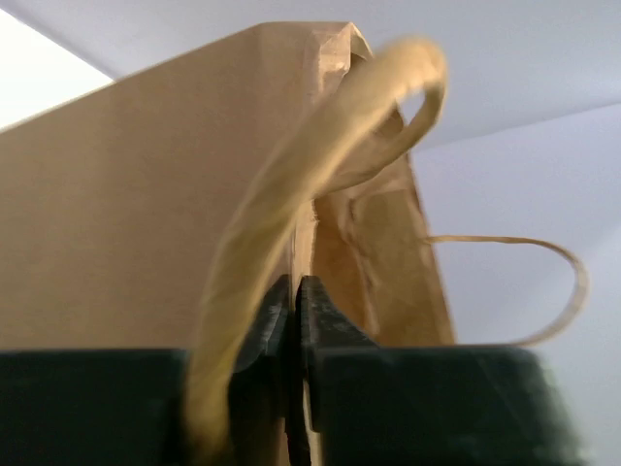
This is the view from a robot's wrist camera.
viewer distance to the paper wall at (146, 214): 17 cm
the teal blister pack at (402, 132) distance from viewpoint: not found
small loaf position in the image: no small loaf visible
